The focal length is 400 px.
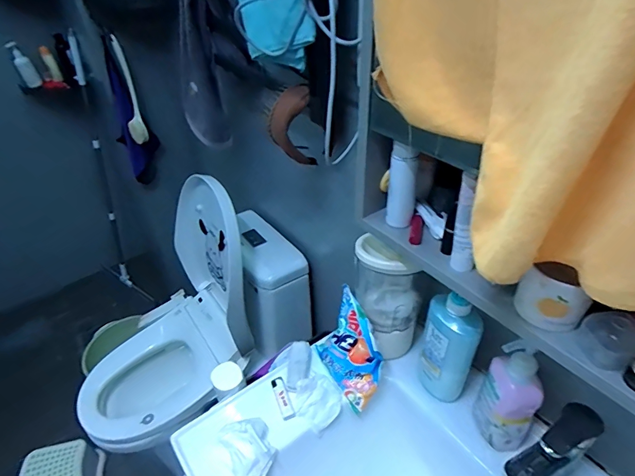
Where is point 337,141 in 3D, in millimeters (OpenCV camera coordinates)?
(39, -189, 792)

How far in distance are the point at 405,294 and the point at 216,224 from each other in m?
0.572

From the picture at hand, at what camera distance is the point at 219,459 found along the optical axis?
686 mm

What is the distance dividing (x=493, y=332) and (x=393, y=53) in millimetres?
458

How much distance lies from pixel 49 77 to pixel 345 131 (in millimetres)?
1543

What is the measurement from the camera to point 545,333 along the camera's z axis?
437 mm

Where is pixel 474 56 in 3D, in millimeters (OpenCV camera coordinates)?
(139, -160, 357)

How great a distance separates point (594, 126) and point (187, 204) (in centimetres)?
105.7

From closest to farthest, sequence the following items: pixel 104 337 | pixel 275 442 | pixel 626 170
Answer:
pixel 626 170 < pixel 275 442 < pixel 104 337

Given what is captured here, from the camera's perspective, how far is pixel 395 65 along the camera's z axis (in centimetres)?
41.8

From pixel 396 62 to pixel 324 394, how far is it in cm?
54.0

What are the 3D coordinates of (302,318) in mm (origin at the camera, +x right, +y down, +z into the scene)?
(-45, 242, 1200)

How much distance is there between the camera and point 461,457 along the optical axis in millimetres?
693

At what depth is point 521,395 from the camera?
57.0cm

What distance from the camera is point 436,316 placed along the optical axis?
24.73 inches

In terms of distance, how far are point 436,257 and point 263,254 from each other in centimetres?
66.2

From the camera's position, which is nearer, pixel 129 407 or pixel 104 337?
pixel 129 407

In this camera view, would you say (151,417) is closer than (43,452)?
Yes

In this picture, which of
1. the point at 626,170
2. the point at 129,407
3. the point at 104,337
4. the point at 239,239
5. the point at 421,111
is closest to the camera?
the point at 626,170

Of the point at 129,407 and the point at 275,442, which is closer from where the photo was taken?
the point at 275,442

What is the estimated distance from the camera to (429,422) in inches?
28.77

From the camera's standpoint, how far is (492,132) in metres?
0.361

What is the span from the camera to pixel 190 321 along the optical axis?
134.3cm
